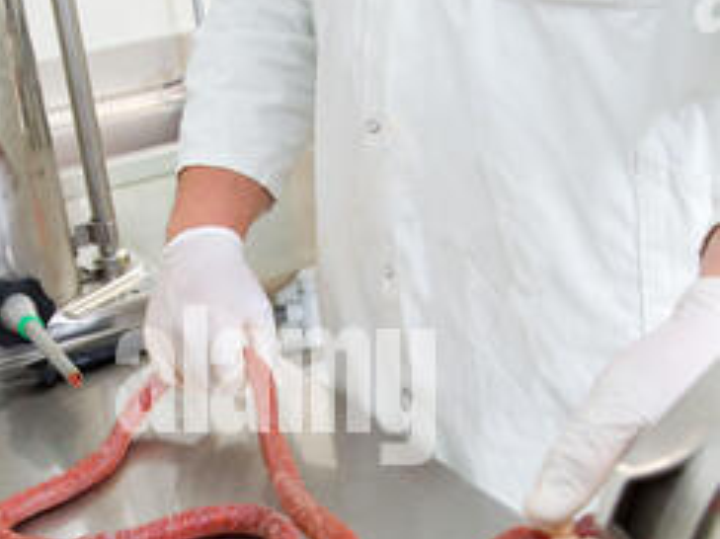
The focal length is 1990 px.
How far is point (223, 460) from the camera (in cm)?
150.1
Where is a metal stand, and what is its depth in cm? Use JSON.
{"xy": [66, 7], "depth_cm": 167.9}
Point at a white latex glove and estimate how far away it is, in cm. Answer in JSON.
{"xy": [208, 312], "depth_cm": 144.9}
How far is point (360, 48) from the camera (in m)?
1.485
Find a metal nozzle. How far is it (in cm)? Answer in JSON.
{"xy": [37, 336], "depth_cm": 158.5}
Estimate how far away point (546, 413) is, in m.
1.470
